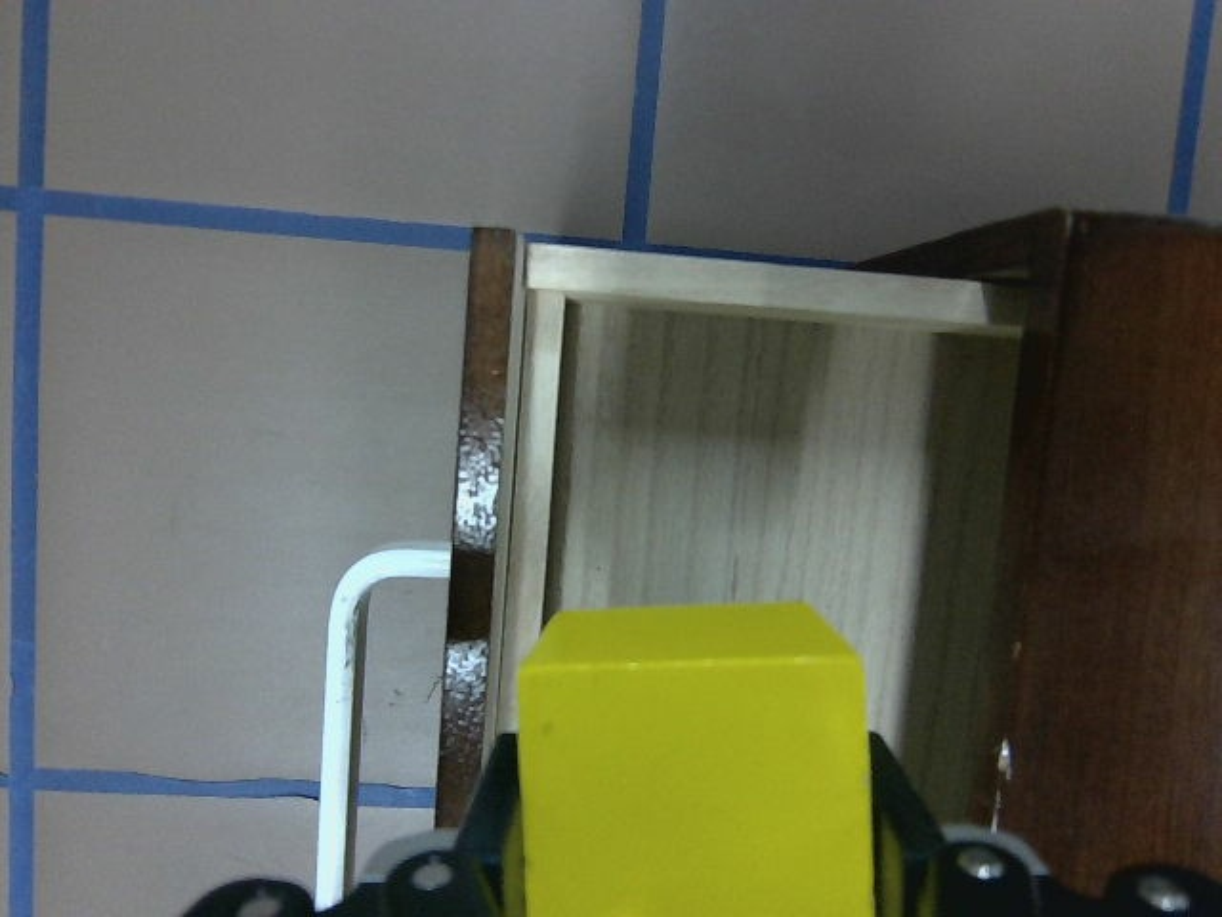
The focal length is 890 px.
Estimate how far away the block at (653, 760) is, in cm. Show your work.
Physical size ≈ 4.9 cm
Opposite edges: (520, 760), (867, 760)
Size in the image = 867 − 520 = 347 px
Distance from the camera = focal length × physical size / size in the image = 890 × 4.9 / 347 = 12.6 cm
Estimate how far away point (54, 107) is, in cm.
34.5
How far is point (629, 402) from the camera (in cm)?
23.6
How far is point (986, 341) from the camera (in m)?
0.236
